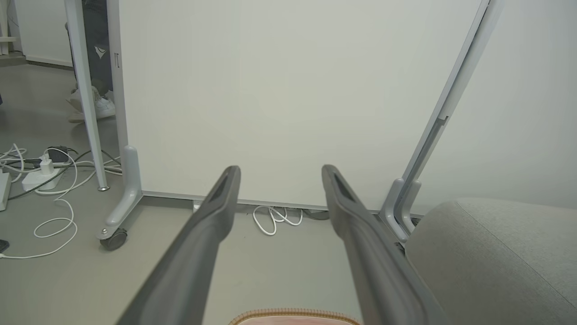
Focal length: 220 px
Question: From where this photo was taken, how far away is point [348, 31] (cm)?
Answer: 60.1

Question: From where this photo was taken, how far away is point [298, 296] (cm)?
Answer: 60.5

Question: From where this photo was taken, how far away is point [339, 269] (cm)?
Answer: 71.0

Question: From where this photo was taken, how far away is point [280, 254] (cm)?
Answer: 72.2

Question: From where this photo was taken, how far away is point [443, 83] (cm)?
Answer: 69.7

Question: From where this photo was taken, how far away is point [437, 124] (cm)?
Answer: 76.4

